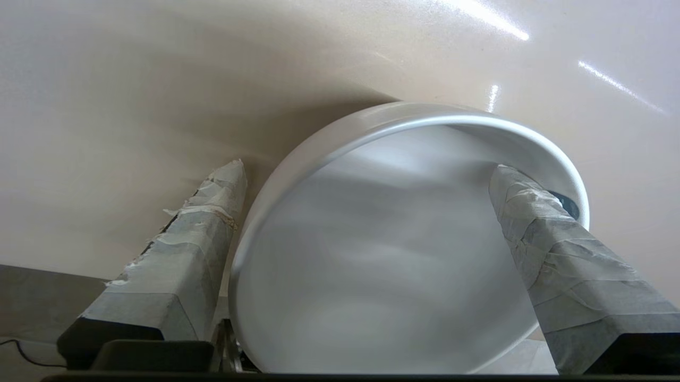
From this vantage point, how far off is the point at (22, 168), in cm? Somewhere near 13.0 centimetres.
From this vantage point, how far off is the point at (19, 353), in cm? Somewhere near 128.5 centimetres.
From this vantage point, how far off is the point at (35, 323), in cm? Somewhere near 122.4 centimetres.
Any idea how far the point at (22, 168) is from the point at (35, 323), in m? Straight line: 1.533 metres.
